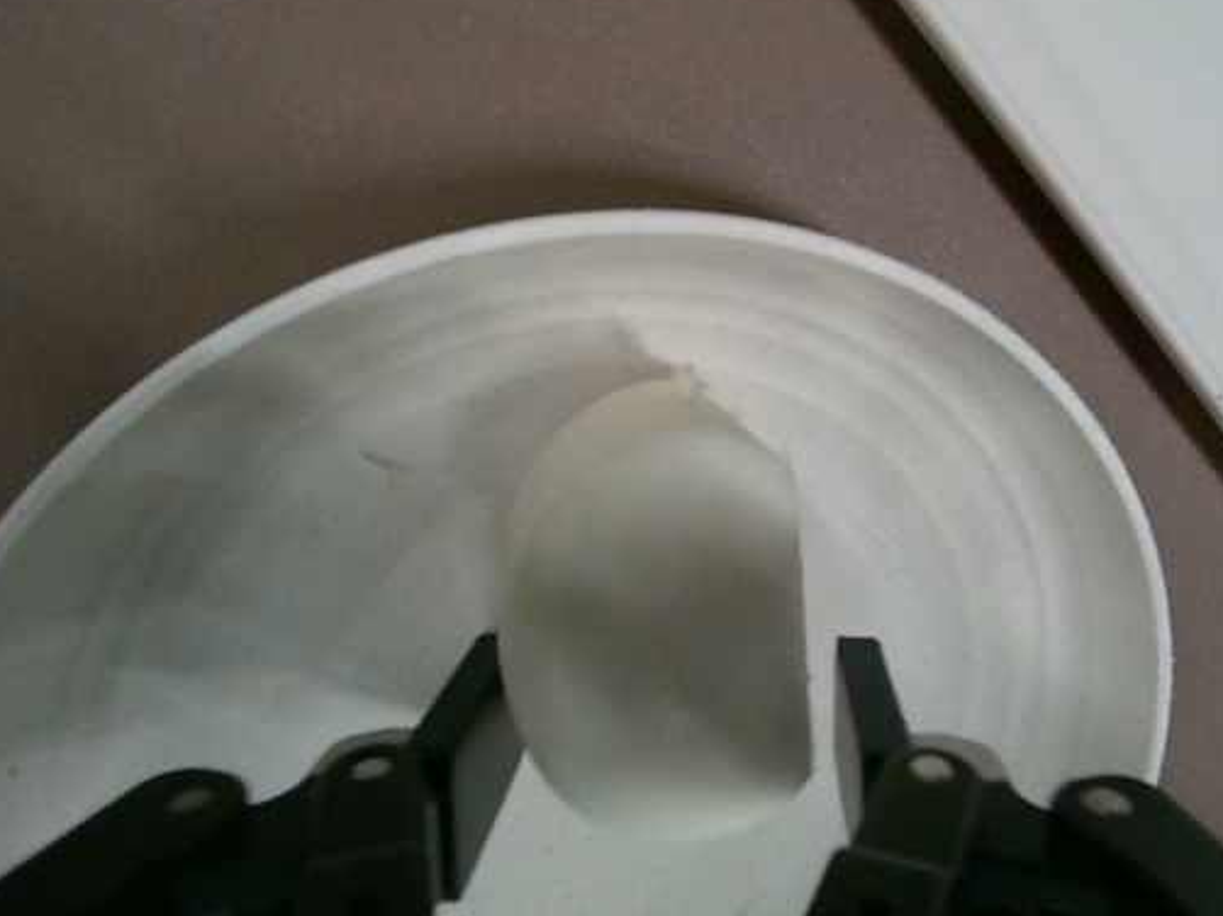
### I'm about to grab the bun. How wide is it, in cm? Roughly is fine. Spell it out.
Four centimetres.

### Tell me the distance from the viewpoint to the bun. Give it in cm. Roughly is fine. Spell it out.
Thirteen centimetres.

